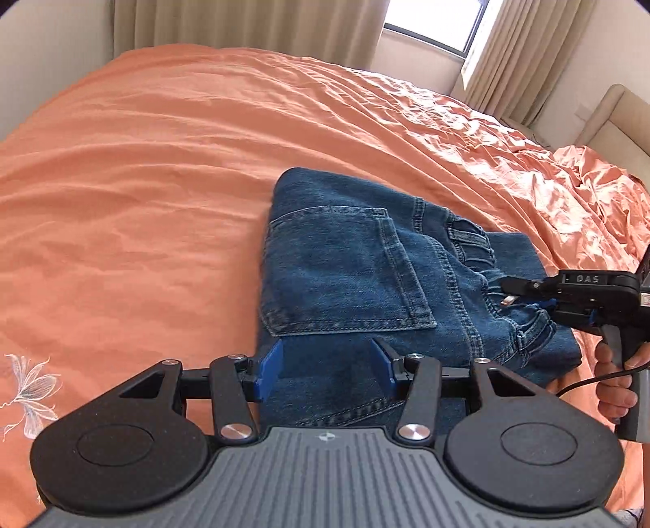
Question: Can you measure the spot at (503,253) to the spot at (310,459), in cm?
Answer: 40.2

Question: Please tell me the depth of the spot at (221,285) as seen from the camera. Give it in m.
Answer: 0.249

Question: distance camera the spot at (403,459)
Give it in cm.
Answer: 5.2

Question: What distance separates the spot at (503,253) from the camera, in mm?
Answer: 365

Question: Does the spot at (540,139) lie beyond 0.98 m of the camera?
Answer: Yep

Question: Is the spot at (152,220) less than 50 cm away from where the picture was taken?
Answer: Yep

